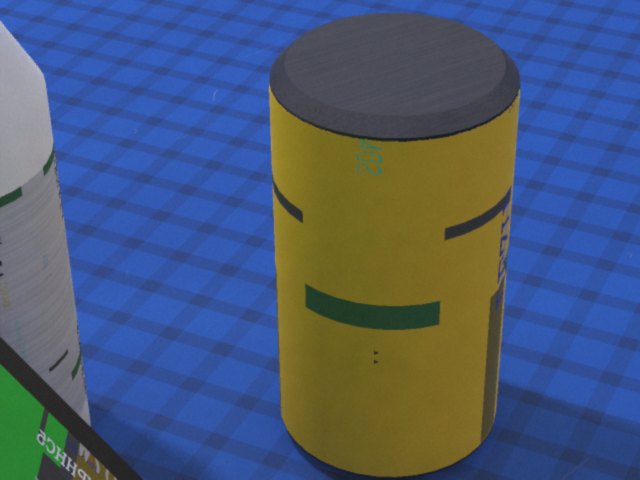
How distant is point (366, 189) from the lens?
1.201 feet

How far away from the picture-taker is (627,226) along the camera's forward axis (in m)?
0.53

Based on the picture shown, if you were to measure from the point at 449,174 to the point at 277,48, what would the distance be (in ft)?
0.99

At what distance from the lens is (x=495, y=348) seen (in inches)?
16.45

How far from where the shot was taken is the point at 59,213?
1.297 ft

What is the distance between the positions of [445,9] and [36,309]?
348 mm

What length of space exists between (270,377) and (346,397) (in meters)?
0.06

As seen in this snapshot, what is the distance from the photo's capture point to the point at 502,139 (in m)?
0.37

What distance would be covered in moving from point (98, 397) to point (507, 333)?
135 mm

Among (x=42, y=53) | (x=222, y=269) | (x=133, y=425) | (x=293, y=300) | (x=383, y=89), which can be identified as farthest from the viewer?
(x=42, y=53)

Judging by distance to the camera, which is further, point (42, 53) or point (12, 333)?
point (42, 53)

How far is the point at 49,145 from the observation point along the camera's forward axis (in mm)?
383

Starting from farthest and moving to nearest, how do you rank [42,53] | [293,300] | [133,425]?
[42,53], [133,425], [293,300]

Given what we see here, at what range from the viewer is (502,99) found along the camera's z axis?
36.9 cm

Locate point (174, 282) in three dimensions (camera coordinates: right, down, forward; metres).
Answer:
(-0.051, 0.015, 0.509)

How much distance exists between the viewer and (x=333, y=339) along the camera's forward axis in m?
0.40

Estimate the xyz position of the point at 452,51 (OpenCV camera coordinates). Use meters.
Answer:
(0.035, -0.050, 0.386)

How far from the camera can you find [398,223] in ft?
1.22

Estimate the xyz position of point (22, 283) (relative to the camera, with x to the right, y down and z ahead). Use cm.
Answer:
(-7.8, 1.1, 38.4)

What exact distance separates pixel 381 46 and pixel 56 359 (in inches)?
4.93

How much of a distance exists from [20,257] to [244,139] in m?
0.22
